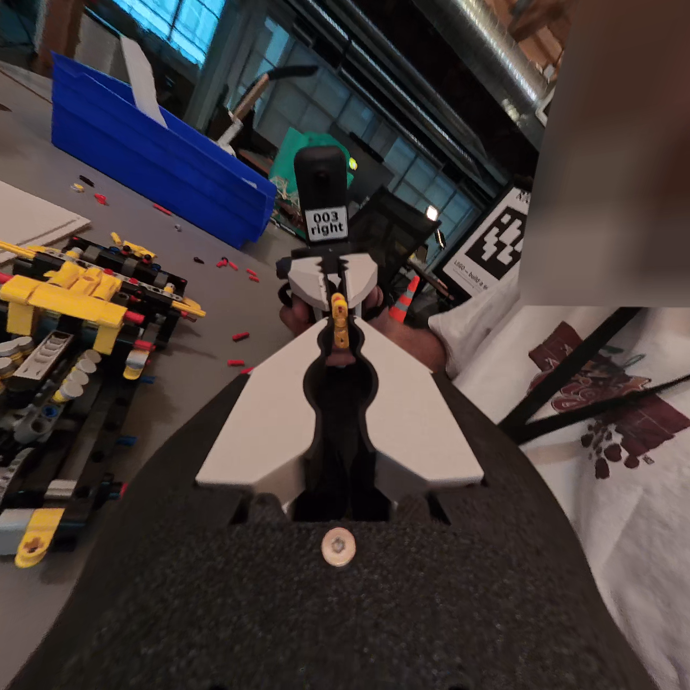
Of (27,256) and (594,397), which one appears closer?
(27,256)

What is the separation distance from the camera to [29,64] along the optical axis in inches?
118.52

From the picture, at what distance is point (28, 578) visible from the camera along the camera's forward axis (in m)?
0.107

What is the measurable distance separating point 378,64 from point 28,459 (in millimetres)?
6344

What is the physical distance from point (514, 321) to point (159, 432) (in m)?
0.361

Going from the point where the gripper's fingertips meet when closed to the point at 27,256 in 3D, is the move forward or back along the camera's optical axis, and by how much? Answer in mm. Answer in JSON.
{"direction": "forward", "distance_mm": 20}

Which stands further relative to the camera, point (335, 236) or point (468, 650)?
point (335, 236)

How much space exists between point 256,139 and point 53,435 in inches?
201.79

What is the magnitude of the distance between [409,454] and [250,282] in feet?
1.313

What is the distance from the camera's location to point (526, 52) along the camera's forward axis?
3275mm

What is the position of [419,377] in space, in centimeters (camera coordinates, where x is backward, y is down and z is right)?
(-9.4, 1.1, 2.4)

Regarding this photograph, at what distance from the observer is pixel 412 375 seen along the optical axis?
9.5 centimetres

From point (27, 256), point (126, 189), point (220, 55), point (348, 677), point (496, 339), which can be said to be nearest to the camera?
point (348, 677)

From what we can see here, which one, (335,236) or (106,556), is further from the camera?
(335,236)

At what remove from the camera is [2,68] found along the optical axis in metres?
0.500

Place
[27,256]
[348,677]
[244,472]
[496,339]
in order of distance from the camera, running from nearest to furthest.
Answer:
[348,677]
[244,472]
[27,256]
[496,339]

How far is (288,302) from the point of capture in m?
0.250

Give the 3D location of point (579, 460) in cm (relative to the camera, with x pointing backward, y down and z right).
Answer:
(-23.5, 9.4, 19.0)

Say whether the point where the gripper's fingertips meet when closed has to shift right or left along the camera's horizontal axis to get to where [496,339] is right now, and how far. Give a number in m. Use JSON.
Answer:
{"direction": "right", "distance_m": 0.181}

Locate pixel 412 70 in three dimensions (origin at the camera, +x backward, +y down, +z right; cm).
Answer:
(-424.3, -402.7, 99.3)

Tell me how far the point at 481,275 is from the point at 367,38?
5.556 m

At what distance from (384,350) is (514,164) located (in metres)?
6.091

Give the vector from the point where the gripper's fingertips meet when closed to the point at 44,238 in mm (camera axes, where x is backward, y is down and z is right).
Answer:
(-90, -75, -252)

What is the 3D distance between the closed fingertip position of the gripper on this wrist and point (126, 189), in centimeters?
46.6

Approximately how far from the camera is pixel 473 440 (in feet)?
0.240

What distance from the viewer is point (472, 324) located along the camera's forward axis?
0.422 metres

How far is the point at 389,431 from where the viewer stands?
2.96 inches
